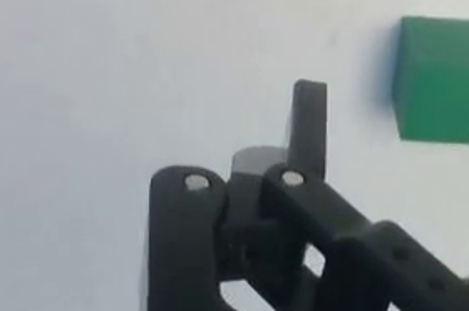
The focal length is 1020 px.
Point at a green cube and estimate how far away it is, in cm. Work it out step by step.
Pixel: (446, 79)
Edge pixels: (442, 142), (450, 19)
Span in pixels = sqrt((450 - 442)^2 + (142 - 19)^2) = 123 px
True span ≈ 6.9 cm
Distance from the camera = focal length * true span / span in pixels = 1020 * 6.9 / 123 = 57.2 cm
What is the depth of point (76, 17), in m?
0.552
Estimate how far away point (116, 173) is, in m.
0.621
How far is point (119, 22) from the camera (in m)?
0.556
